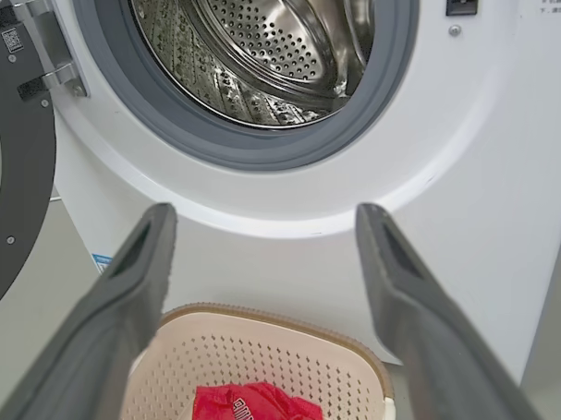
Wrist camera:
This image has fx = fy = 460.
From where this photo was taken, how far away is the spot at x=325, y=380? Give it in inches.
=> About 22.3 in.
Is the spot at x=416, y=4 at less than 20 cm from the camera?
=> No.
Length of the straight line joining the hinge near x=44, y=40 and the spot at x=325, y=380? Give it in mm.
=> About 507 mm.
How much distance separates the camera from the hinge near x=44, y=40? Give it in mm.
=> About 470 mm.
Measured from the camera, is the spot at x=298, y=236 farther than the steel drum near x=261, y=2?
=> No.
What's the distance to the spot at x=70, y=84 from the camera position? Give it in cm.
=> About 51.8 cm.
